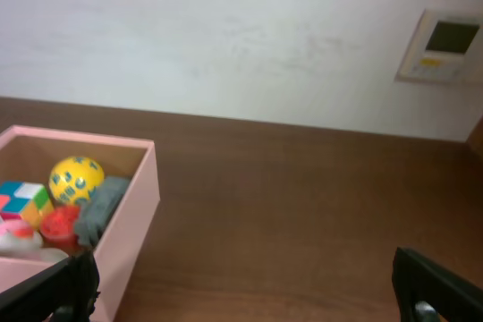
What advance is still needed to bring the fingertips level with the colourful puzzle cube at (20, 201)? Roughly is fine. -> 22 cm.
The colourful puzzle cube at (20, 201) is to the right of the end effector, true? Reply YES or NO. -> NO.
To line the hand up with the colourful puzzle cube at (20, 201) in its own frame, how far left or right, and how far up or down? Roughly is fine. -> 26 cm left, 12 cm down.
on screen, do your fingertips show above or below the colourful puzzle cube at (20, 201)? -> Below.
